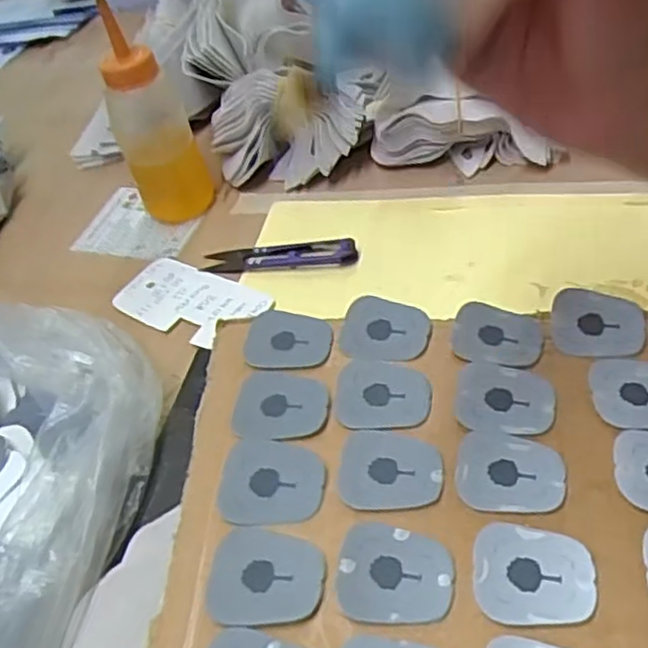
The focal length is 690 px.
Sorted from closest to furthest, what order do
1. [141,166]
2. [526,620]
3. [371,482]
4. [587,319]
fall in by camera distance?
[526,620] → [371,482] → [587,319] → [141,166]

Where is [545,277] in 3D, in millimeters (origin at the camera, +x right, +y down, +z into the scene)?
(122, -26, 382)

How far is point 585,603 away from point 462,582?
0.039 meters

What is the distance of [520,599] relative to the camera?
22.6 cm

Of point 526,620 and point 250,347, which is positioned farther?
point 250,347

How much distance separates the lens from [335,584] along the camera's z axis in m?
0.232

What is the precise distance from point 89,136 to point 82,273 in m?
0.142

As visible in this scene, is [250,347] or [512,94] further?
[250,347]

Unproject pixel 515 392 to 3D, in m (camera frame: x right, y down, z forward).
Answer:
(0.078, 0.028, 0.283)

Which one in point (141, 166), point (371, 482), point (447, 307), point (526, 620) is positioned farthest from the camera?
point (141, 166)

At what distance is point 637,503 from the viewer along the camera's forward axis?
0.246 meters

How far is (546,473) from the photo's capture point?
0.837ft

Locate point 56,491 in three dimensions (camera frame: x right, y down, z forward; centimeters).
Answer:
(-10.8, 6.8, 28.0)

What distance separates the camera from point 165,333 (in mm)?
416

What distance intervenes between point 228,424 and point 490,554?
0.369 feet

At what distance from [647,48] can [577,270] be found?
0.657 ft

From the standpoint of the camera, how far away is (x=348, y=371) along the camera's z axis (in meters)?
0.296

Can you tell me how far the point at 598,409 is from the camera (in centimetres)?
27.4

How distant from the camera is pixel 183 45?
521 mm

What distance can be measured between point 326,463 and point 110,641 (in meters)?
0.096

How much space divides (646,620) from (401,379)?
12.3 centimetres

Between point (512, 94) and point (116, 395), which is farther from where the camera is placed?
point (116, 395)

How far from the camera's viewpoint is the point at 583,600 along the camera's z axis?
224 mm
